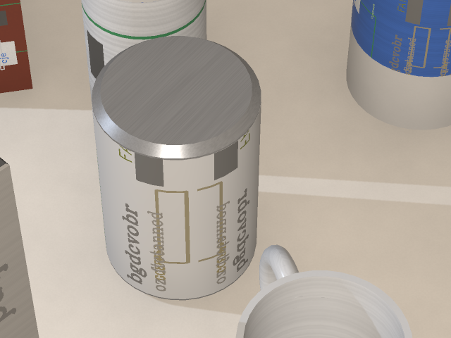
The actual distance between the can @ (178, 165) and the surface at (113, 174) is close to 1.5 inches.
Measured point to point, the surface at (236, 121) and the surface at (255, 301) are 3.2 inches apart.
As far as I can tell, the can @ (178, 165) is 23.3 inches from the camera.
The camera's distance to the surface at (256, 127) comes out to 24.0 inches.
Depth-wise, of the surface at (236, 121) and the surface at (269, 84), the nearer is the surface at (236, 121).
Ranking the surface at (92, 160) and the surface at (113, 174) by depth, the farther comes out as the surface at (92, 160).
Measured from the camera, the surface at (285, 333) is 23.6 inches away.
